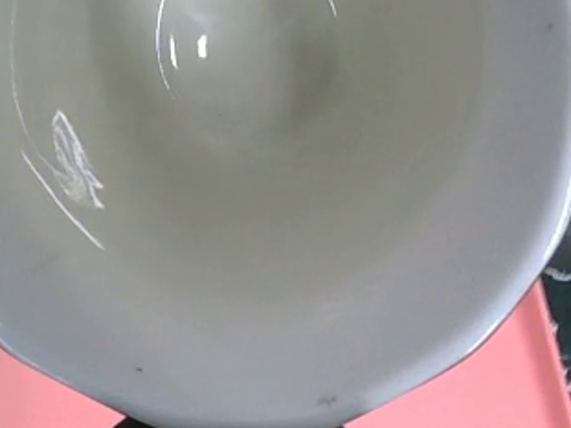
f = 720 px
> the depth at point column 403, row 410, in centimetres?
25.8 cm
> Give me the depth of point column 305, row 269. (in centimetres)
9.8 cm
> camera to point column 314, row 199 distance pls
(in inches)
4.0 in
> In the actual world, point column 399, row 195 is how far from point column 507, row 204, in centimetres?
1.4 cm
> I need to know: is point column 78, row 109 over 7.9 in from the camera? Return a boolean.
false
